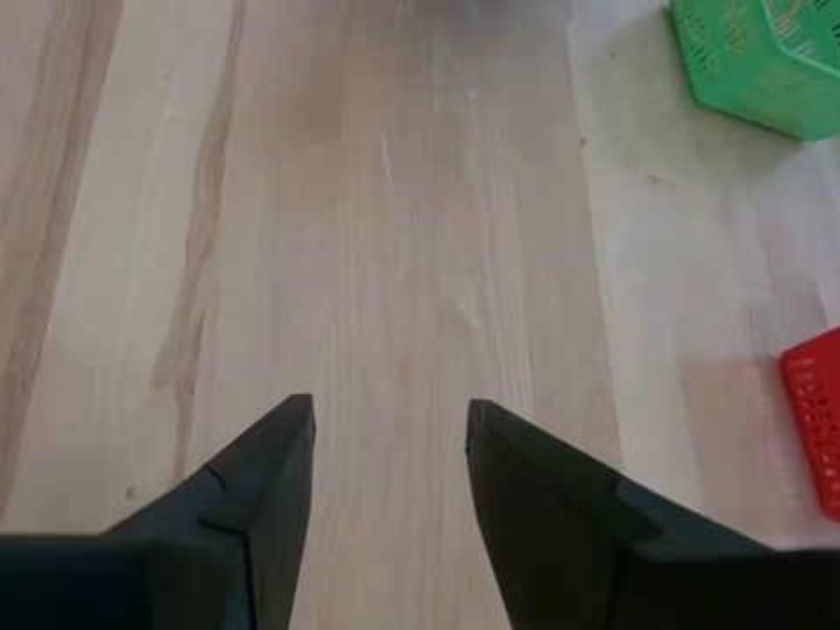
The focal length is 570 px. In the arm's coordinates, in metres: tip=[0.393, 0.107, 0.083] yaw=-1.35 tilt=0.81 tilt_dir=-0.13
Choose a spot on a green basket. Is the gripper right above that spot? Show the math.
Green basket: at (793, 60)
Spot straight below the gripper: (281, 473)
Error right in the image ≈ 0.274 m
Error up in the image ≈ 0.232 m
Image right, in the arm's axes = (cos(yaw), sin(yaw)) = (cos(-1.35), sin(-1.35)) = (0.219, -0.976)
Image up, in the arm's axes = (-sin(yaw), cos(yaw)) = (0.976, 0.219)
Move = error right * image right + error up * image up = 0.274 * (0.219, -0.976) + 0.232 * (0.976, 0.219) = (0.286, -0.217) m
Target = tip + move = (0.393, 0.107) + (0.286, -0.217) = (0.679, -0.110) m
Length of the move = sqrt(0.286^2 + (-0.217)^2) = 0.359 m
Lined up (within 0.02 m)? 0.359 >= 0.02, so no
